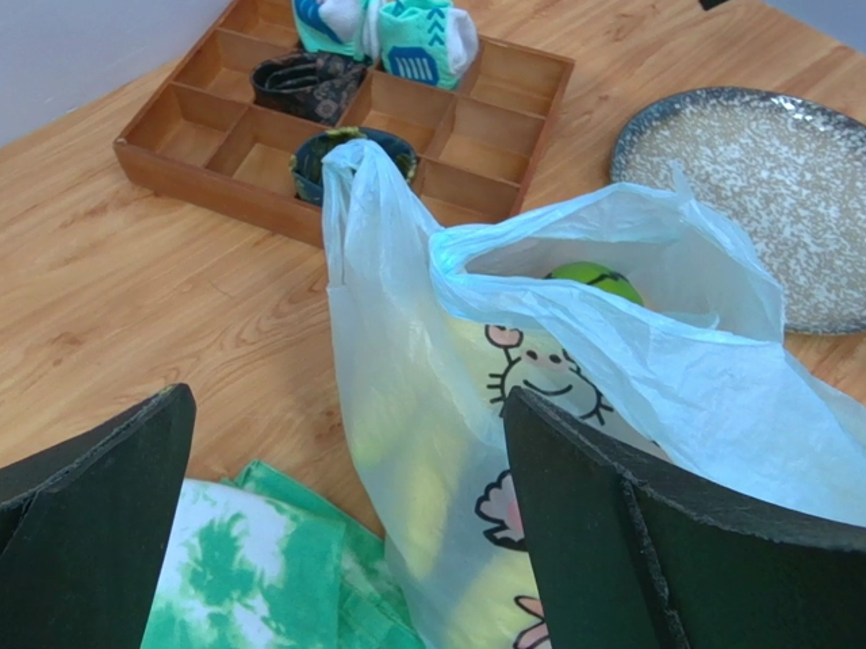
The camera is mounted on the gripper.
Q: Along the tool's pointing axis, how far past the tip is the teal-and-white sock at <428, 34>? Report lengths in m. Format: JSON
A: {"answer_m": 0.429}
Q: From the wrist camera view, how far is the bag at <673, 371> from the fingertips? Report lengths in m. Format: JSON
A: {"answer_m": 0.159}
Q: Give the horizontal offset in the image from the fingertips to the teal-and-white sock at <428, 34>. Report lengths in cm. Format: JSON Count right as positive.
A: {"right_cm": 6.2}
